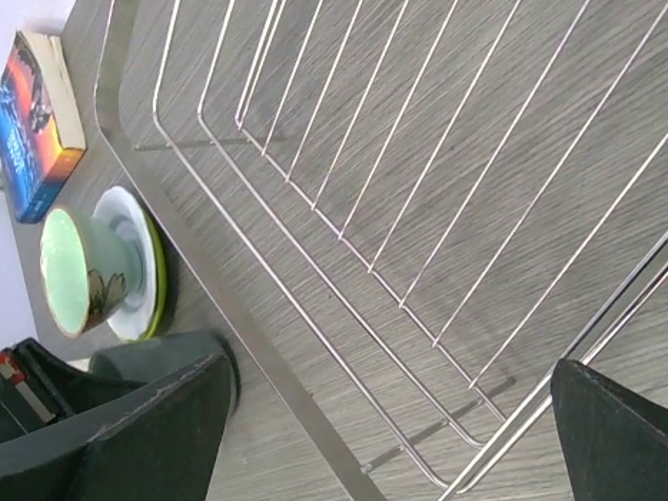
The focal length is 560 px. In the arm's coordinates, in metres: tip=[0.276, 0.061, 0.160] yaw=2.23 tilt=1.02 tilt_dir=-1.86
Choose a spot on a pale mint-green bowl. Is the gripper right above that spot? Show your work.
Pale mint-green bowl: at (89, 269)
Spot straight below the gripper: (610, 312)
Offset right in the image ~ -0.412 m
Offset up in the image ~ 0.003 m
Image right, in the arm's axes = (cos(yaw), sin(yaw)) = (cos(2.23), sin(2.23)) = (-0.612, 0.790)
Image up, in the arm's axes = (-sin(yaw), cos(yaw)) = (-0.790, -0.612)
Move = offset right * image right + offset up * image up = -0.412 * (-0.612, 0.790) + 0.003 * (-0.790, -0.612) = (0.250, -0.327) m
Target = tip + move = (0.276, 0.061) + (0.250, -0.327) = (0.526, -0.266) m
Length of the move = sqrt(0.250**2 + (-0.327)**2) = 0.412 m
Lined up (within 0.02 m)? 0.412 >= 0.02, so no
